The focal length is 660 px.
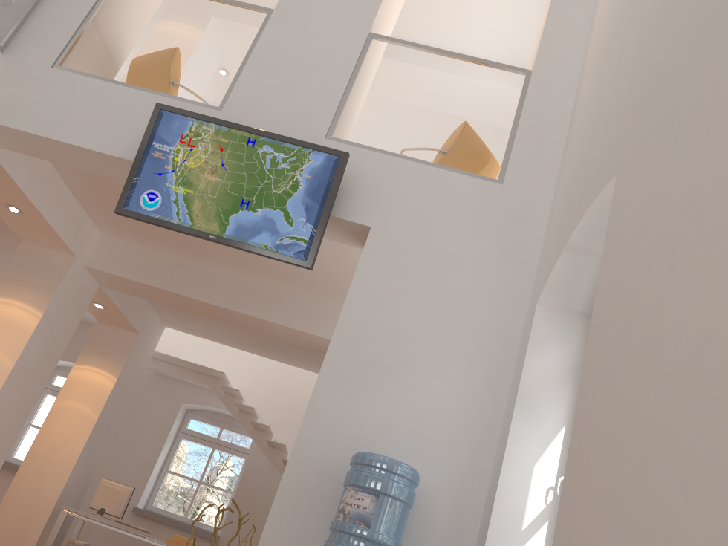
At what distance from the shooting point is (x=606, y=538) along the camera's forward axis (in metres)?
1.60

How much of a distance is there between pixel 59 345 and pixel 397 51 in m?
4.67

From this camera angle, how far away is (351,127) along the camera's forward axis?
4.81m

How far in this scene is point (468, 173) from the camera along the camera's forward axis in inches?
182

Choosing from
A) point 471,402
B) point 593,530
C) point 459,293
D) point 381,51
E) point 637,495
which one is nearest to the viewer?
point 637,495

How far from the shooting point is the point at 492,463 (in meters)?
3.74

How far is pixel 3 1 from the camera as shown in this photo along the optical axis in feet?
16.3

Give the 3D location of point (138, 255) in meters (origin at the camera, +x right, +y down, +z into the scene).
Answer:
(-2.42, -0.19, 7.06)

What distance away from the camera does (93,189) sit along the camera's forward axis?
244 inches

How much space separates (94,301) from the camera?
26.6 ft

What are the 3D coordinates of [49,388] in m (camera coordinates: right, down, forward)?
(-5.16, 1.90, 10.78)

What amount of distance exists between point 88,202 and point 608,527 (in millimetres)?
6075

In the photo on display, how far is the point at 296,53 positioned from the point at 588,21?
234cm

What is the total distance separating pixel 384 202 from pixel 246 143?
1.01 meters

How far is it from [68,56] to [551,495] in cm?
462

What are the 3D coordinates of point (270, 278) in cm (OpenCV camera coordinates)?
(-97, 5, 679)

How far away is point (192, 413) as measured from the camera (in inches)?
419

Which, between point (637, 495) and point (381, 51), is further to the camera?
point (381, 51)

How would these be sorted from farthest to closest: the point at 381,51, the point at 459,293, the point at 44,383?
the point at 44,383, the point at 381,51, the point at 459,293

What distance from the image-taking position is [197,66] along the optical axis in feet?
16.6

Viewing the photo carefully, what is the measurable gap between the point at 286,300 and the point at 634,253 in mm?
5055

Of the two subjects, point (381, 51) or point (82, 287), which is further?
point (82, 287)
